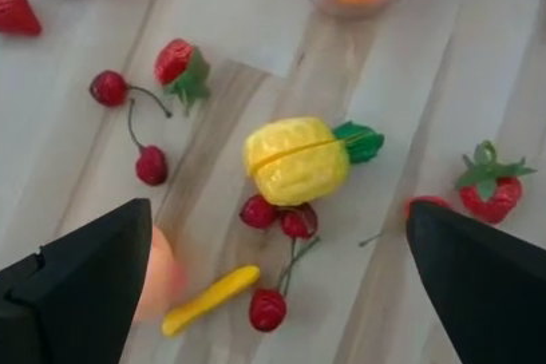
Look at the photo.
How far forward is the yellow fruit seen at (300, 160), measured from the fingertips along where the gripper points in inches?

approximately 4.5 inches

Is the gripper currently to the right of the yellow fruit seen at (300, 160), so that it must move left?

no

